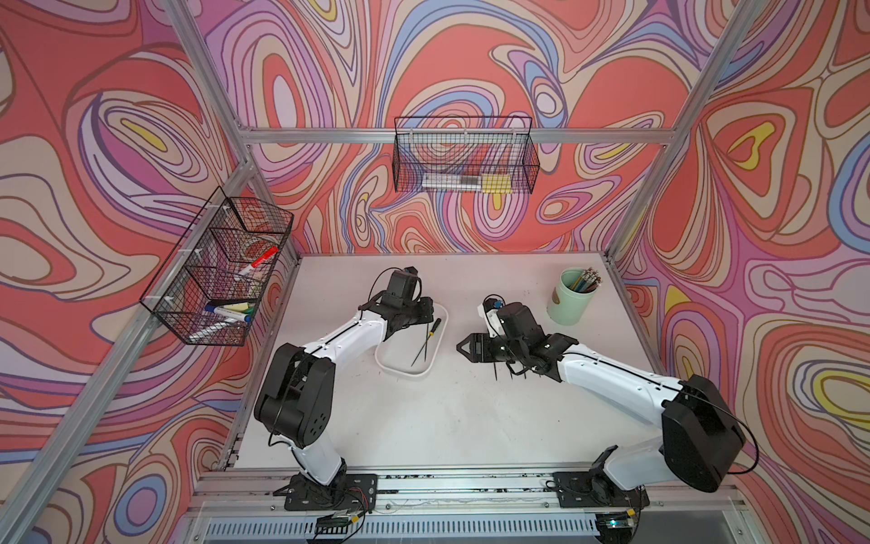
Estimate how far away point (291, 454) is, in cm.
53.9
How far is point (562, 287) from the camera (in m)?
0.948
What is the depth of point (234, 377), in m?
0.912
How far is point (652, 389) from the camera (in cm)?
47.6
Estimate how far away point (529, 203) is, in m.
1.120
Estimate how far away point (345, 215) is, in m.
1.140
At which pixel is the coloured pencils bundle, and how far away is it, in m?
(588, 280), 0.917 m
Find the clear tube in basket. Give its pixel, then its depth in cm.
(468, 182), 83.5 cm
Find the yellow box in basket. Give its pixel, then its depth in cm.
(490, 180), 92.7 cm
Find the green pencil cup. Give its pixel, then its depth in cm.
(567, 305), 98.9 cm
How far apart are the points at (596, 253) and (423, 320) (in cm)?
79.7
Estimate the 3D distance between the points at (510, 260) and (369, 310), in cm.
70.4
